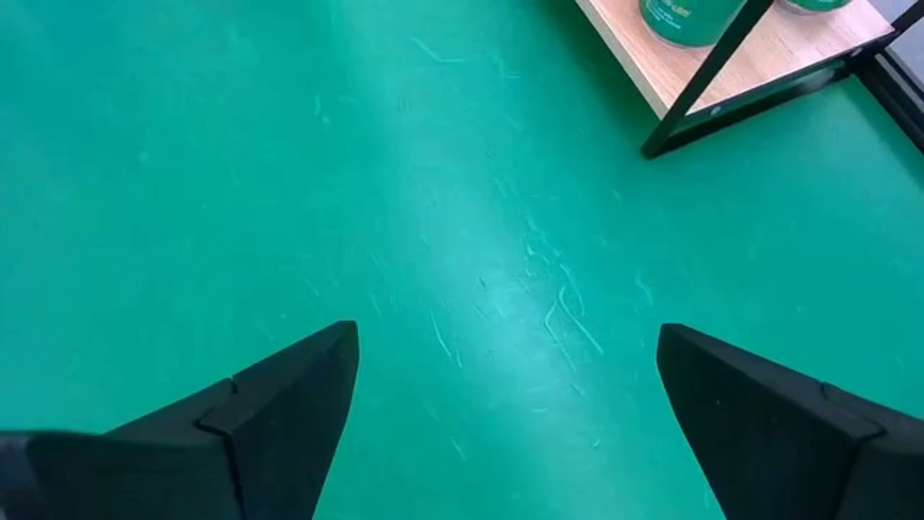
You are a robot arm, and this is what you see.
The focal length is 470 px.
Determine whether the shelf board at [794, 41] must be displaced right or left in the image frame to align with the gripper. -> left
is the robot hand on the right or left of the green Sprite can at [687, 33] in this shot? -> left
Would the gripper fingertips undershoot the green Sprite can at [687, 33] given a forward move of 510 mm? Write 1 for yes and 0 for no. -> 0
